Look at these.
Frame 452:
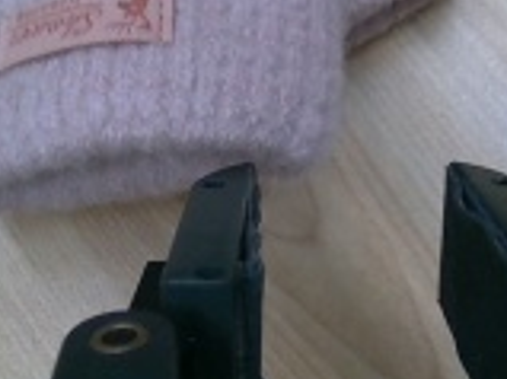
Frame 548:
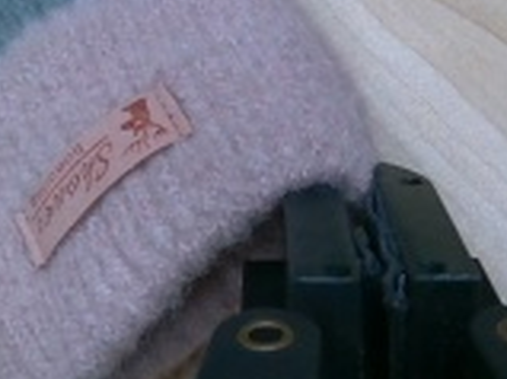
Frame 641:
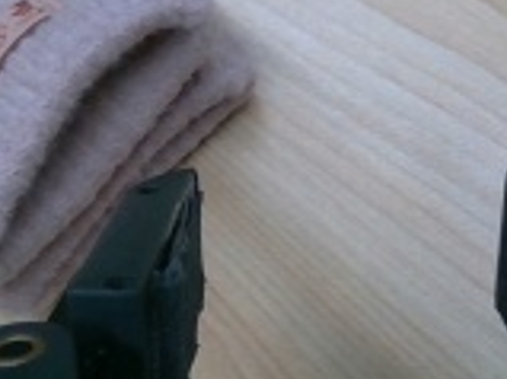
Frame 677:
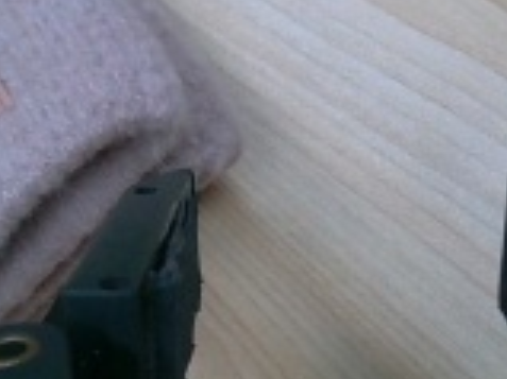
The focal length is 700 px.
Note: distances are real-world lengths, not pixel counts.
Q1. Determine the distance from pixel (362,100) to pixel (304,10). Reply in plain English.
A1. About 2.9 centimeters.

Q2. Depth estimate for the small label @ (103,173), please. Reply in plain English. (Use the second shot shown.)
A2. The small label @ (103,173) sits about 11.1 centimeters away.

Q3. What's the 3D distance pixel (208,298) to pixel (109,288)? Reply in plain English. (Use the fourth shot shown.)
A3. Roughly 7.8 centimeters in a straight line.

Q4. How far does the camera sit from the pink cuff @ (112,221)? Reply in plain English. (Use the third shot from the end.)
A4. Its depth is about 10.7 centimeters.

